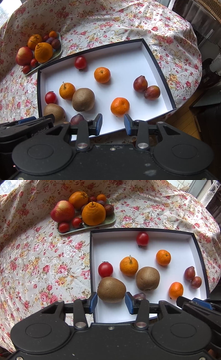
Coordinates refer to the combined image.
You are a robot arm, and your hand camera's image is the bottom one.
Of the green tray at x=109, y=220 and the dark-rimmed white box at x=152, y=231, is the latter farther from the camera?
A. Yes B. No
B.
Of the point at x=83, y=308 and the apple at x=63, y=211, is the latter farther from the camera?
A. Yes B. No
A.
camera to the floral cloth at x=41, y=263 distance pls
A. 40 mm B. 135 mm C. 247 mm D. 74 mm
C.
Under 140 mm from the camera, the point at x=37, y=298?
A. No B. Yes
A.
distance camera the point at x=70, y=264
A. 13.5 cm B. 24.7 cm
B.
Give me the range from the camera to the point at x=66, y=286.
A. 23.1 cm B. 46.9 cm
A.
